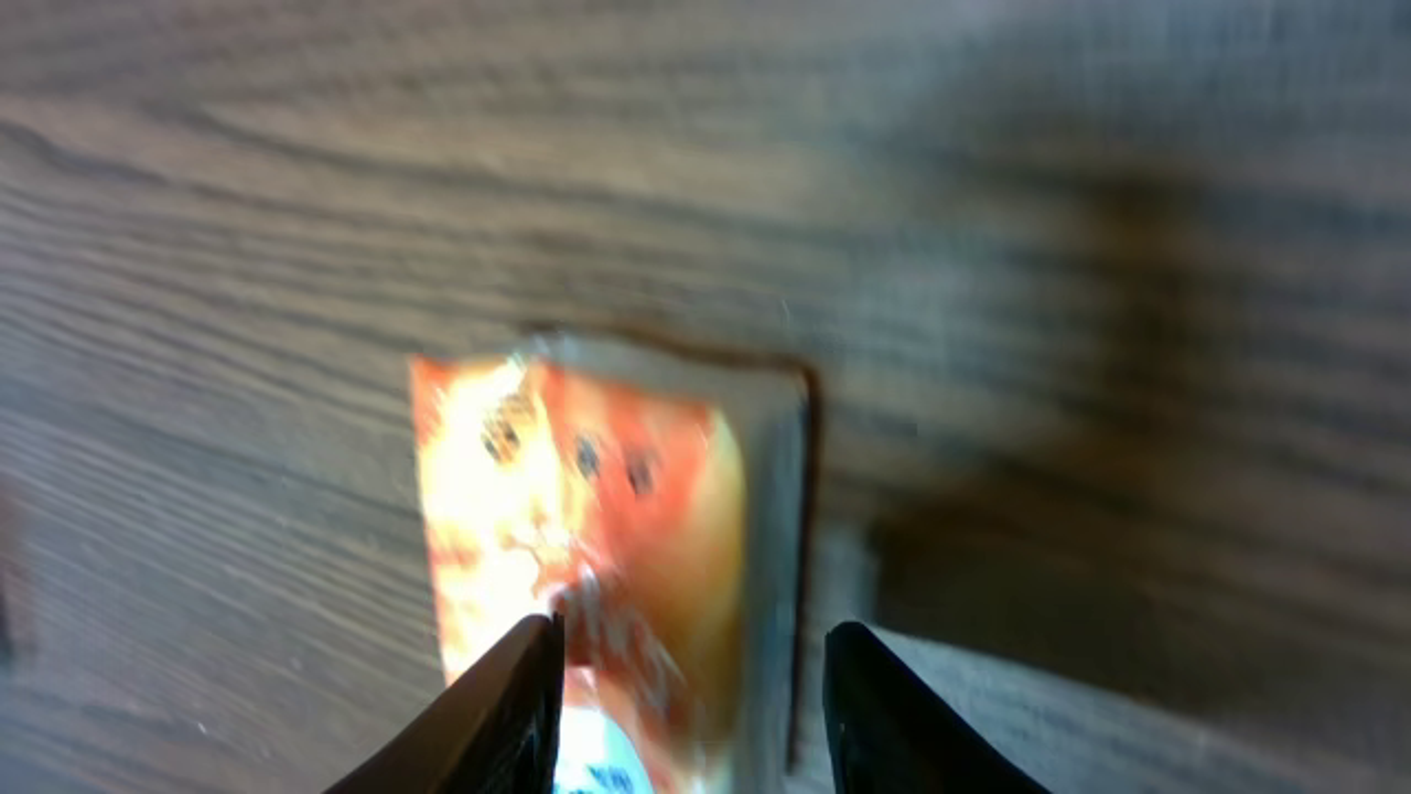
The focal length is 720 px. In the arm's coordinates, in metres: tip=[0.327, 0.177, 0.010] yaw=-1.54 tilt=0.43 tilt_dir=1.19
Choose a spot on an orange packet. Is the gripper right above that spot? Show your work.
Orange packet: pixel (640, 541)
Going straight down, the gripper lands at: (715, 631)
Offset right in the picture ≈ -0.012 m
Offset up in the picture ≈ 0.011 m
Picture right, in the arm's axes = (cos(yaw), sin(yaw)) = (cos(-1.54), sin(-1.54)) = (0.031, -1.000)
Picture up, in the arm's axes = (-sin(yaw), cos(yaw)) = (1.000, 0.031)
Move = offset right × picture right + offset up × picture up = -0.012 × (0.031, -1.000) + 0.011 × (1.000, 0.031) = (0.011, 0.012) m
Target = tip + move = (0.327, 0.177) + (0.011, 0.012) = (0.338, 0.189) m
Length of the move = √(0.011² + 0.012²) = 0.016 m
Lined up (within 0.02 m)? 0.016 < 0.02, so yes
